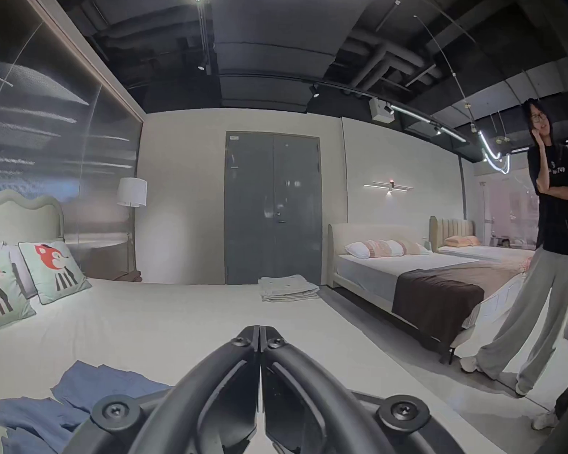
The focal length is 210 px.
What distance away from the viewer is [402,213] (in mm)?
3407

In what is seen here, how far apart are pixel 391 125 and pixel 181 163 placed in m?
3.928

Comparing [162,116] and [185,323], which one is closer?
[185,323]

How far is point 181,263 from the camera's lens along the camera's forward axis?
2.629 meters

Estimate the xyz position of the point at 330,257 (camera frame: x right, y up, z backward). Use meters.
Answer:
(0.694, -0.447, -2.987)

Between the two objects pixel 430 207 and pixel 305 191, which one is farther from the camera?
pixel 430 207

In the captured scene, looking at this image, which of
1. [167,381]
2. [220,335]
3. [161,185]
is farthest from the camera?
[161,185]

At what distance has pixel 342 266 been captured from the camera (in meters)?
2.684

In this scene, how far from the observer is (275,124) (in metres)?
2.965

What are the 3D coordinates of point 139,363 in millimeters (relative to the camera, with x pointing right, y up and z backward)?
(-389, -371, -380)

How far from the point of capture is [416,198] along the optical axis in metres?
3.500

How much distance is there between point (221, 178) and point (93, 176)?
5.607ft

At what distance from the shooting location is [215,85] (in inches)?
108.77

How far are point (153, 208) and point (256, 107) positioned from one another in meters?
2.185

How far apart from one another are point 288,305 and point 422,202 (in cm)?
389.6

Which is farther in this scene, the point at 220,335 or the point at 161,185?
the point at 161,185

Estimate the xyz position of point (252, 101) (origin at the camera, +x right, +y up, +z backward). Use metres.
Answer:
(-0.436, 1.915, -2.745)

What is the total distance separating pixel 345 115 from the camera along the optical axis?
3243 millimetres

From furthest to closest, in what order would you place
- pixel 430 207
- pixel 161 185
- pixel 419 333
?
pixel 430 207 → pixel 161 185 → pixel 419 333

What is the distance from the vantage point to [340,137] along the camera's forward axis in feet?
10.487

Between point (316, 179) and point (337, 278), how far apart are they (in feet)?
4.929

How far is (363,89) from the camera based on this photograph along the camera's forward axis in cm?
242.6

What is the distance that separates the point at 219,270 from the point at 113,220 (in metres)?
1.589
